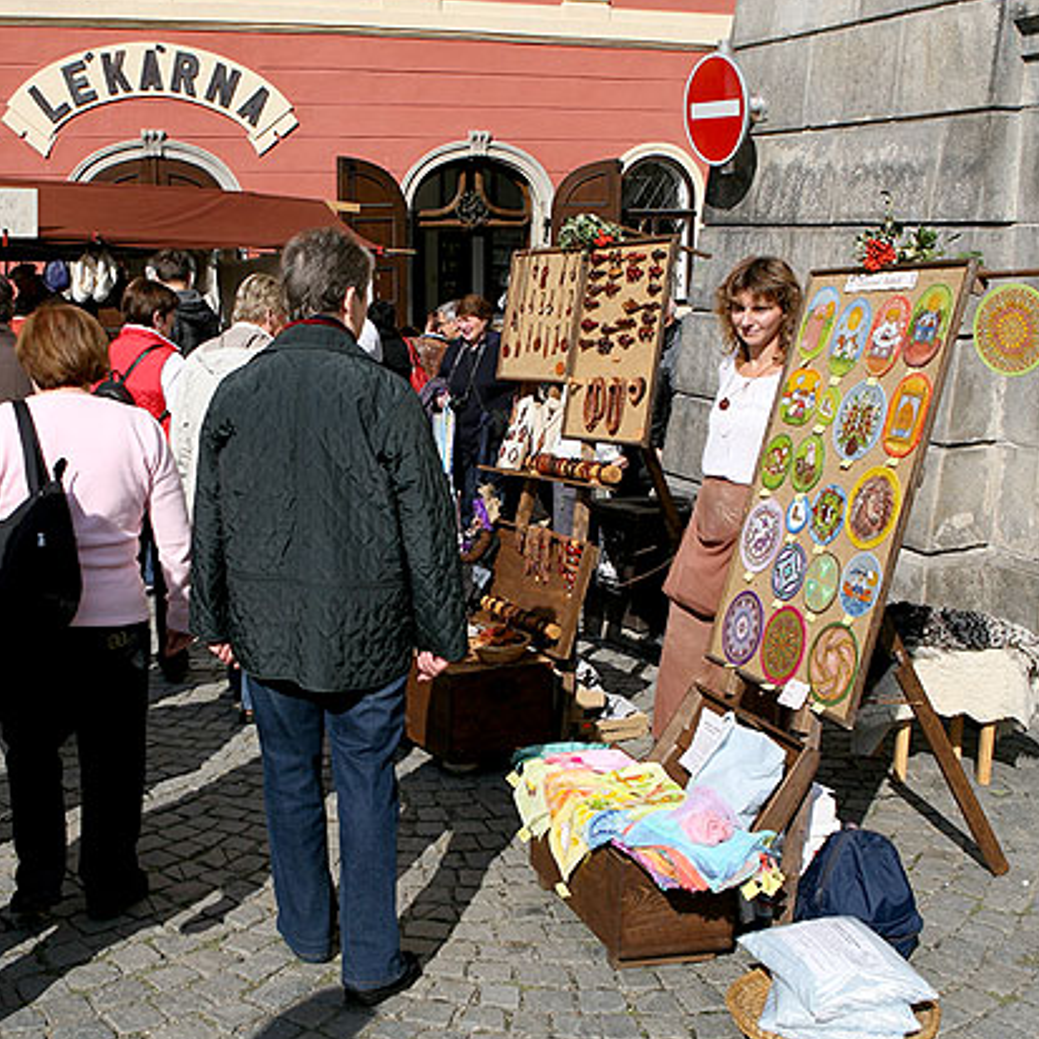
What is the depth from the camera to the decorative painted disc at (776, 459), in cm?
413.3
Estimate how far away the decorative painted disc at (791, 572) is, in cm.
397.1
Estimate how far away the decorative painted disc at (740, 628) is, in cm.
411.7
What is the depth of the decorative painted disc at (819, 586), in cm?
383.4
